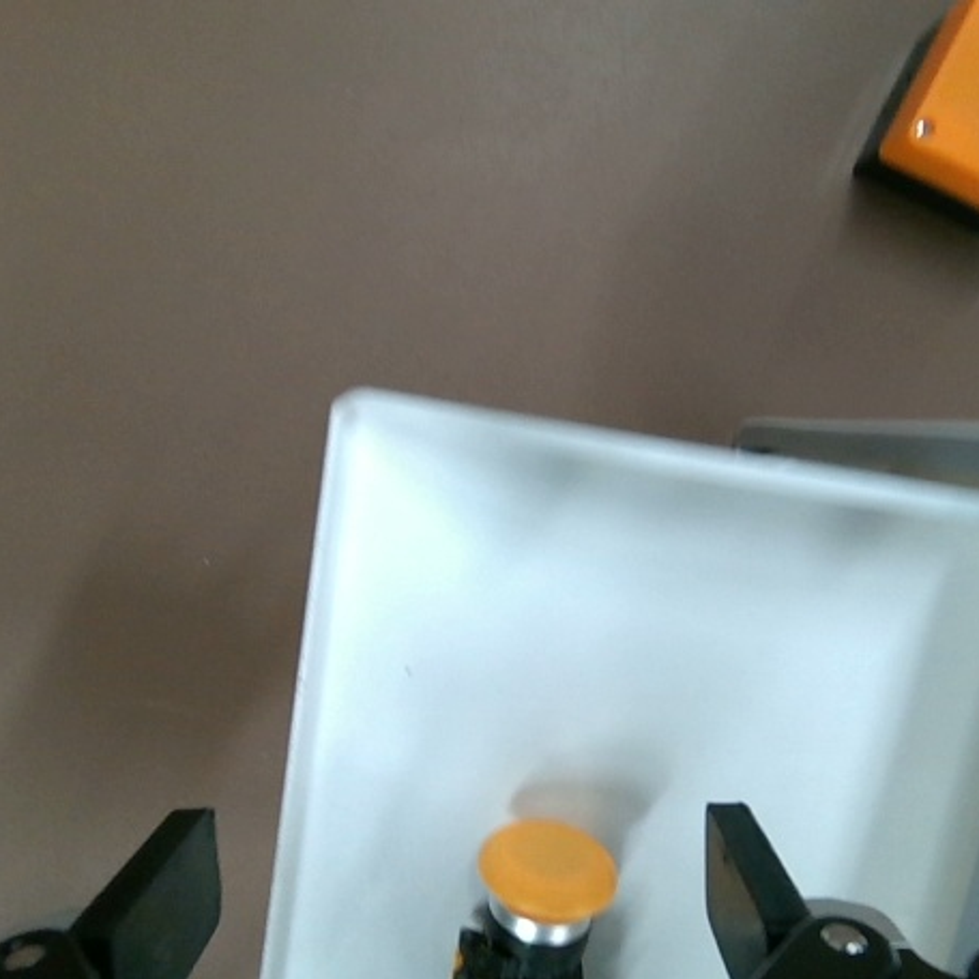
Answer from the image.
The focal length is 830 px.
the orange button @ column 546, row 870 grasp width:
37 mm
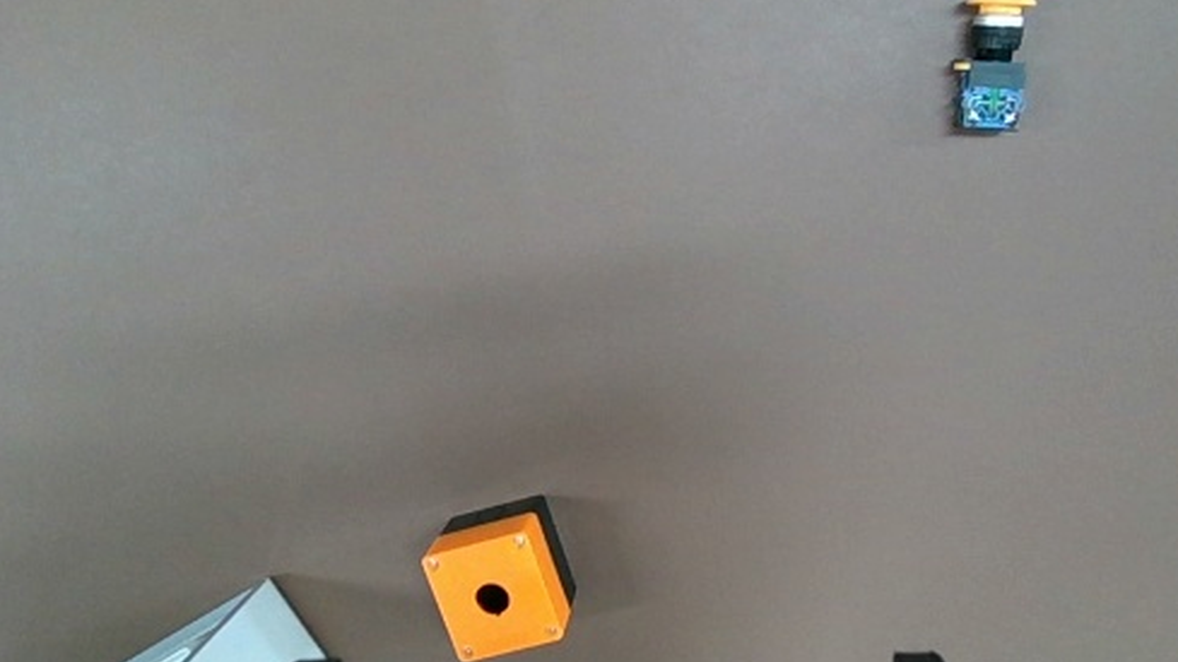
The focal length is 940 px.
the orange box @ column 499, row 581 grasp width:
87 mm
